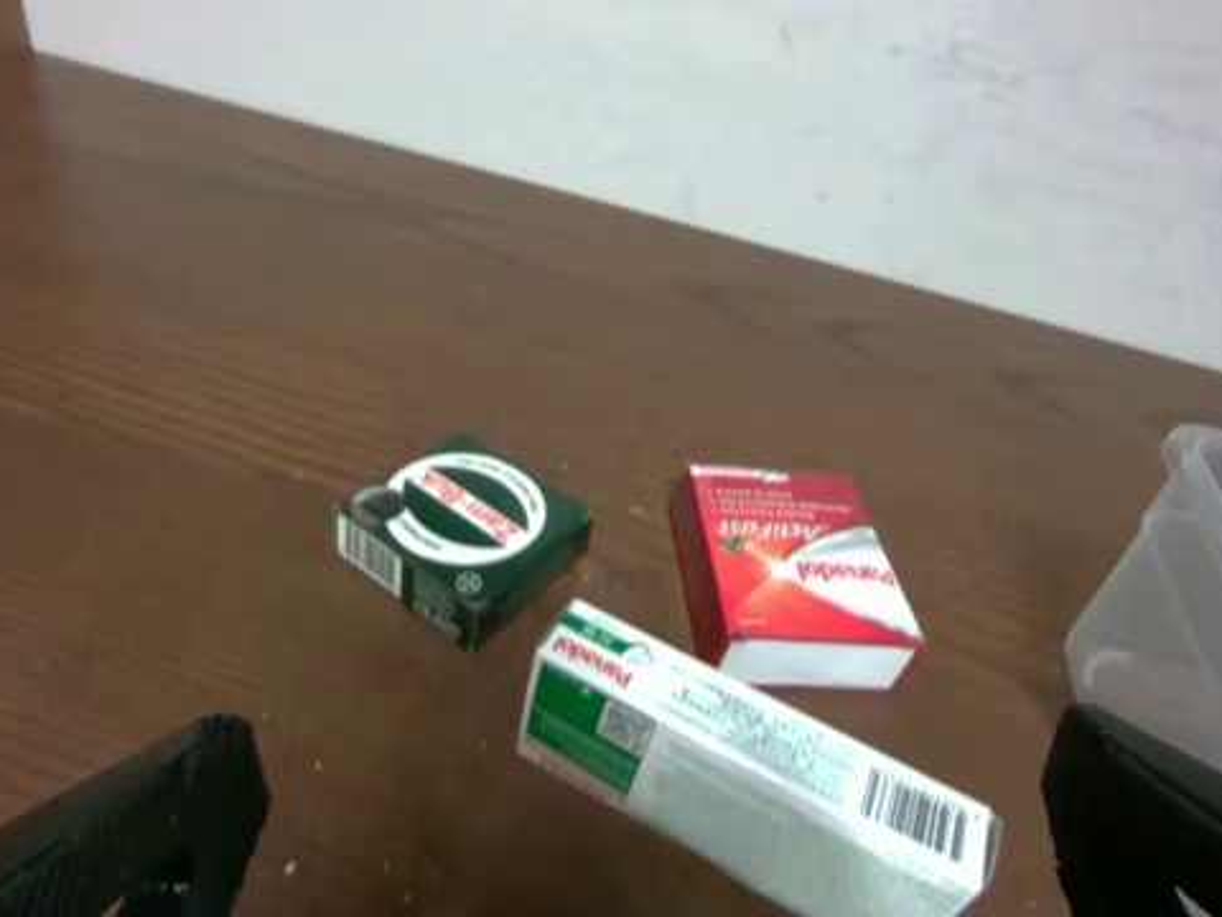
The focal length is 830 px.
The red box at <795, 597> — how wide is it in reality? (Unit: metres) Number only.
0.077

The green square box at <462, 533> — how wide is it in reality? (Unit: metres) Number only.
0.066

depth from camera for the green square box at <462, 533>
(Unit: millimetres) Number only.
279

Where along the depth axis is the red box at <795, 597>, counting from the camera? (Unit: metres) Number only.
0.282

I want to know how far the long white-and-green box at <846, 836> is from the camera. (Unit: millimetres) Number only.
198

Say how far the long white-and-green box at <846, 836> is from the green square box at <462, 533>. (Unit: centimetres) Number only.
15.1

